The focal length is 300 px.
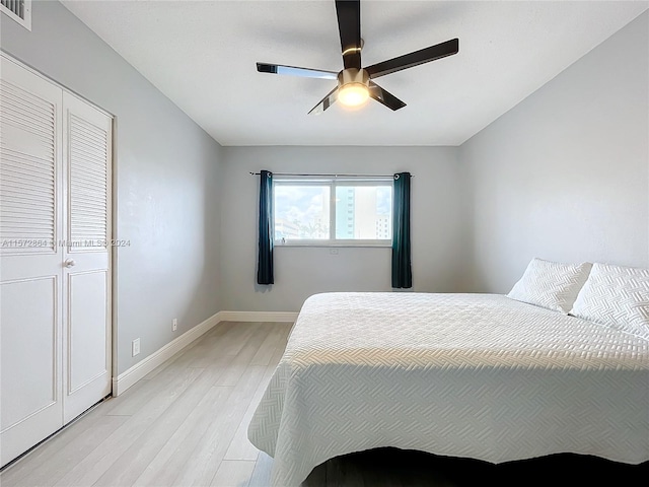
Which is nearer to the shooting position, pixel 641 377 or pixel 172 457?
pixel 641 377

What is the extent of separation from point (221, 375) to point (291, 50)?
2470 mm

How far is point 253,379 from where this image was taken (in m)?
2.36

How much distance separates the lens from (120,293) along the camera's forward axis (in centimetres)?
217

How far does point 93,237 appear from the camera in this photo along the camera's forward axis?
1979 mm

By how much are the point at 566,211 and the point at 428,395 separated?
200 cm

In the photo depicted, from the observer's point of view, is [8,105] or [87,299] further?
[87,299]

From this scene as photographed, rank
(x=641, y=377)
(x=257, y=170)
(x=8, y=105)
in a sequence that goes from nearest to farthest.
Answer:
(x=641, y=377) < (x=8, y=105) < (x=257, y=170)

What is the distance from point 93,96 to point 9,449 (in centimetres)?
198

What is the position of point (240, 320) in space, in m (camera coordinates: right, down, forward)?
(-1.14, 1.04, 4.12)

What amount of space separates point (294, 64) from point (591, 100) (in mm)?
2077

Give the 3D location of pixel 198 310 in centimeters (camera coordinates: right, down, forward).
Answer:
(-144, 77, 345)

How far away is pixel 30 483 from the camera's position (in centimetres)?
134

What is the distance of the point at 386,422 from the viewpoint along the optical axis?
119 cm

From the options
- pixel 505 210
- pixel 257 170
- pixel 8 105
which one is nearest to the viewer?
pixel 8 105

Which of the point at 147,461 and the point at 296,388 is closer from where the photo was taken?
the point at 296,388

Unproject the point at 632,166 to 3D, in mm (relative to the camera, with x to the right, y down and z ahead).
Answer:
(1829, -455, 1803)

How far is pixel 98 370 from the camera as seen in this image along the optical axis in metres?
2.01

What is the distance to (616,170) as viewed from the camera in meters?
1.91

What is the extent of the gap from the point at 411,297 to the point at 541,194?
1434 mm

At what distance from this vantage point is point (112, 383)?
2127mm

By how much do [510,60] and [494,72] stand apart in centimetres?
16

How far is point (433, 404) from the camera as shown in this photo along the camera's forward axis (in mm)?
1189
